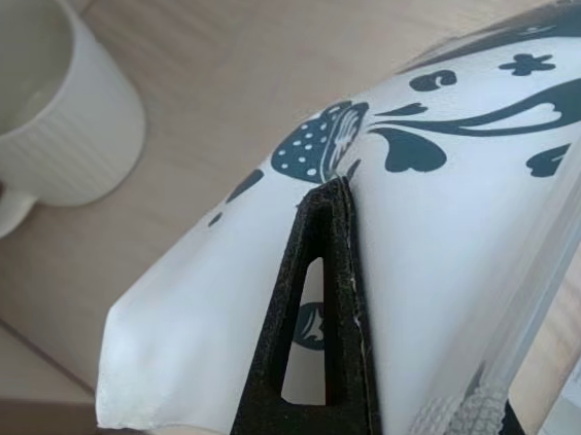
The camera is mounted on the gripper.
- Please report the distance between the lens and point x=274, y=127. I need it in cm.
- About 38.8 cm
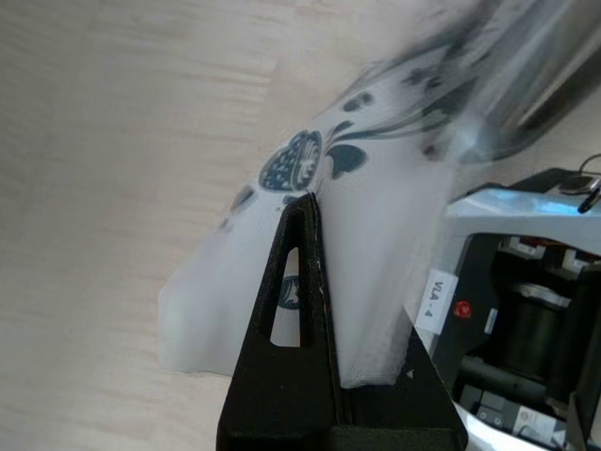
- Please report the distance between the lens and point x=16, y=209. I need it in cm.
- About 27.6 cm
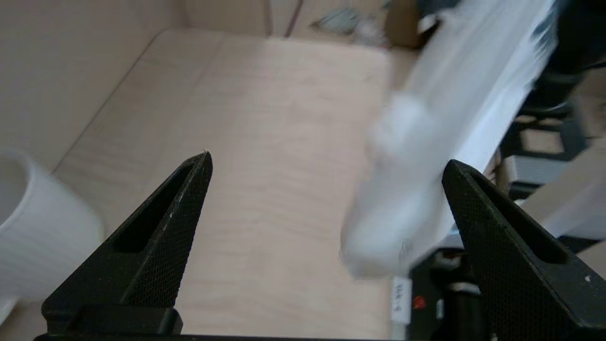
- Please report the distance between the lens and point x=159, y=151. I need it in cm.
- About 33.7 cm
